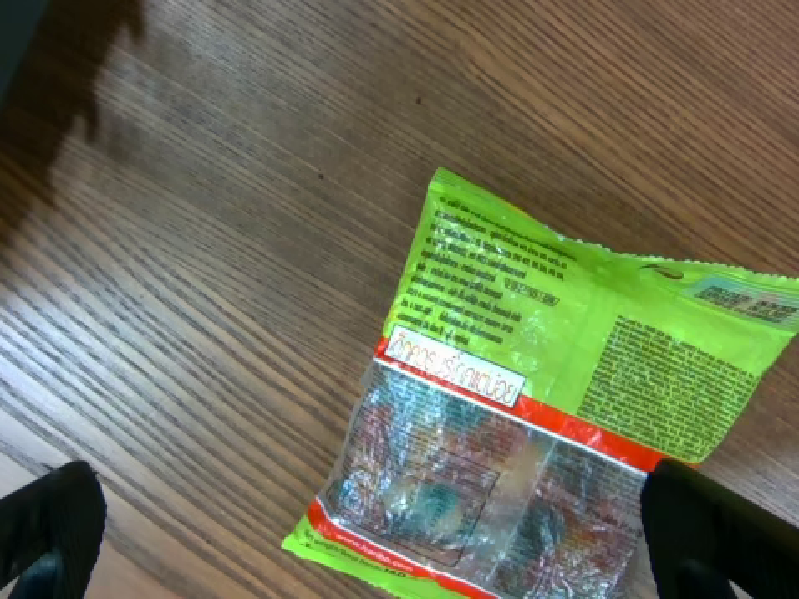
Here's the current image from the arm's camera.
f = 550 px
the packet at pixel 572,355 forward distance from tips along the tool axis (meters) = 0.089
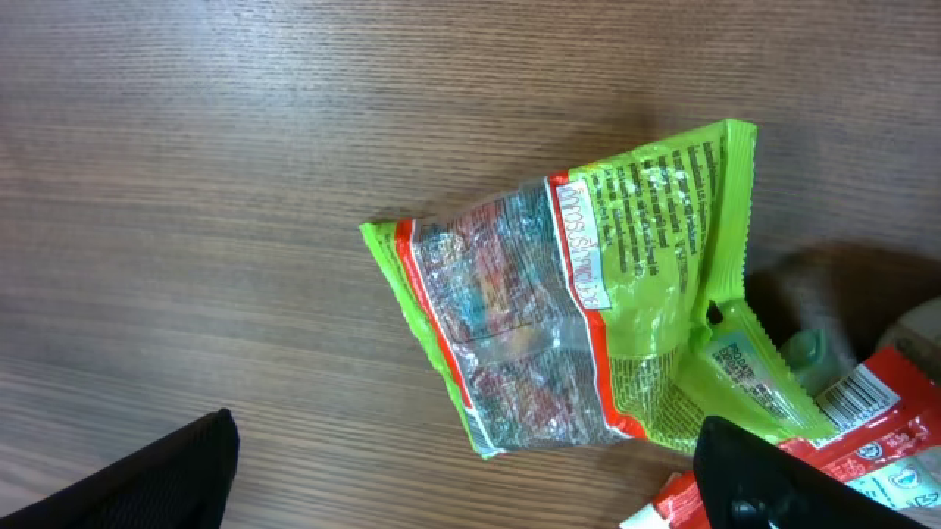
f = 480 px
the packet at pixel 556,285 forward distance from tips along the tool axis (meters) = 0.095
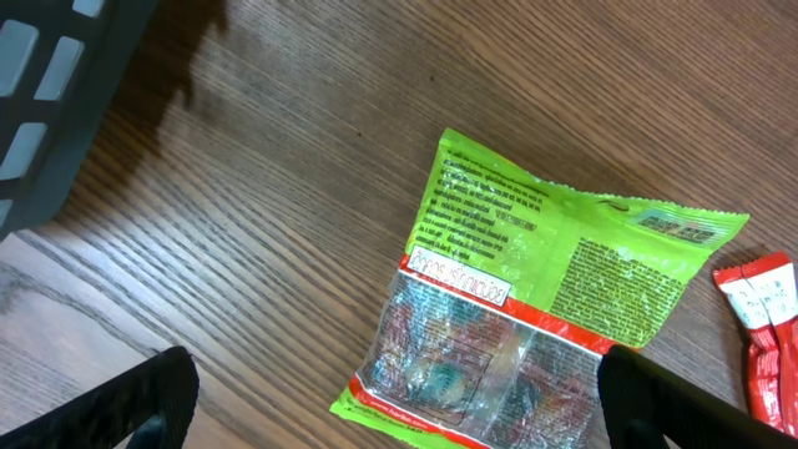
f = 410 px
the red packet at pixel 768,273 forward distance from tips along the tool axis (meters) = 0.101
